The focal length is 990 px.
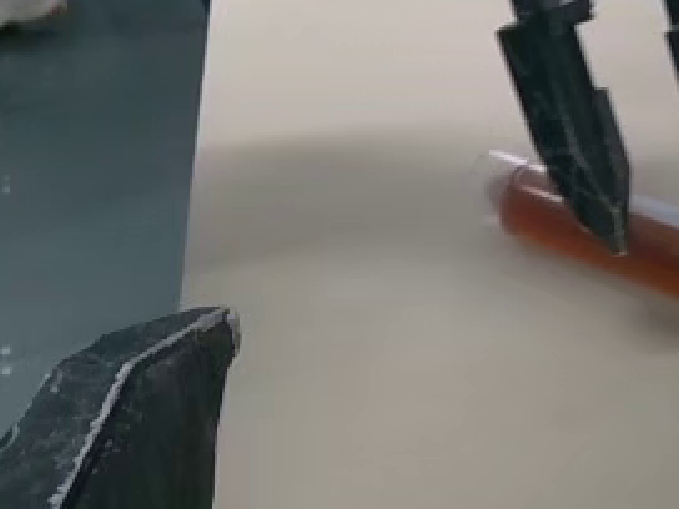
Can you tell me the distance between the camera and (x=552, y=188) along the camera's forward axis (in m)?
0.312

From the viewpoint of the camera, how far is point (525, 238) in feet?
1.071

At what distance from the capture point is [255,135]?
1.361ft

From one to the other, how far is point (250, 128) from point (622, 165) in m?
0.188

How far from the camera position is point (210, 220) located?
14.67 inches

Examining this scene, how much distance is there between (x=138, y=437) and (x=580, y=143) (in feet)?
0.713

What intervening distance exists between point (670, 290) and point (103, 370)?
9.30 inches

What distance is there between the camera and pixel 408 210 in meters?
0.358

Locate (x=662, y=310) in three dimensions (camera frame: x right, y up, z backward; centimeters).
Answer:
(10.2, -1.8, -30.0)

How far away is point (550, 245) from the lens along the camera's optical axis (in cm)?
31.4

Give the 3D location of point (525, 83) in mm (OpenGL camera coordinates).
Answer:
(54, 49, -277)

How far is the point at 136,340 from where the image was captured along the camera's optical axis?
8.5 cm

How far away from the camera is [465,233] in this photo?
1.122ft

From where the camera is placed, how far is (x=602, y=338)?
0.967 ft

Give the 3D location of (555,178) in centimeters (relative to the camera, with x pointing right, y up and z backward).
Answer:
(6.4, 2.2, -28.5)
